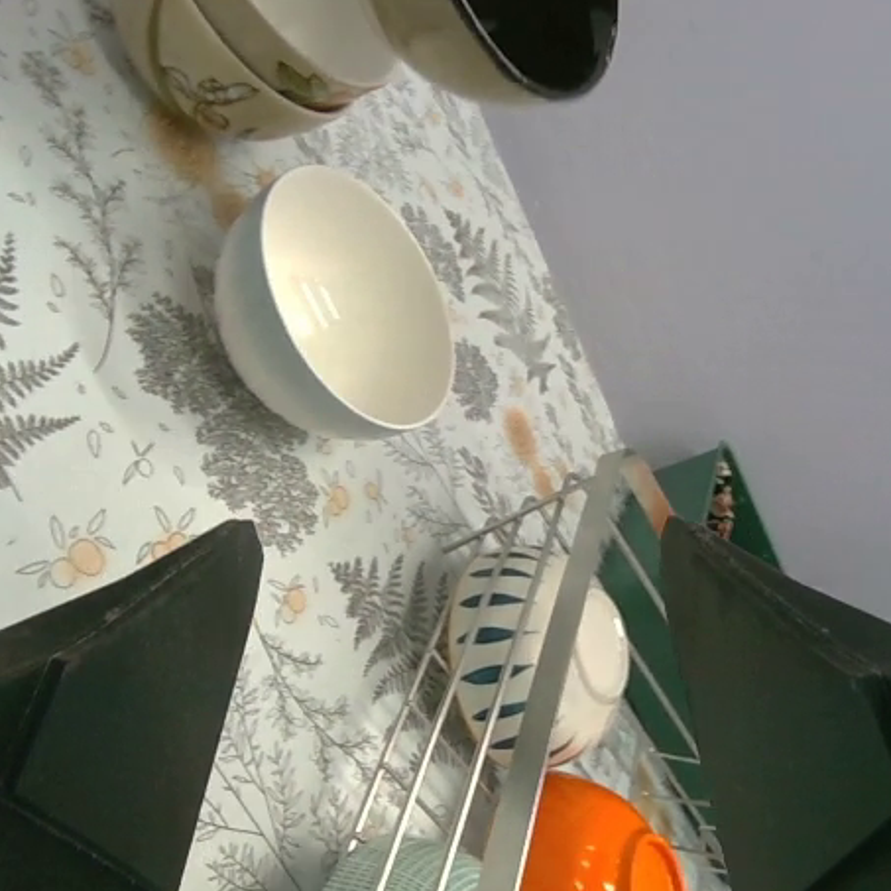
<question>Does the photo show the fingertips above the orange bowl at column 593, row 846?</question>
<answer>Yes</answer>
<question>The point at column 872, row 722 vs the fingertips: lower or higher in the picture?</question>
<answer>Lower</answer>
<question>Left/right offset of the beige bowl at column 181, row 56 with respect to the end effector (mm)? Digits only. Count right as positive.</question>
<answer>-111</answer>
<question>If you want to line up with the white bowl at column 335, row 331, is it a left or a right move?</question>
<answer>left</answer>
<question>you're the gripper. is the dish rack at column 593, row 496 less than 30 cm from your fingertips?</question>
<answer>Yes</answer>
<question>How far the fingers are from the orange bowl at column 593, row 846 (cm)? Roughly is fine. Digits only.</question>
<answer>25</answer>
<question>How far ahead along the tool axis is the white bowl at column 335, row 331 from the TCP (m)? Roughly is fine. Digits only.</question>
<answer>0.19</answer>
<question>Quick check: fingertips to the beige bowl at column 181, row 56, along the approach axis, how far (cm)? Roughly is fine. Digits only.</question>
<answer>23</answer>
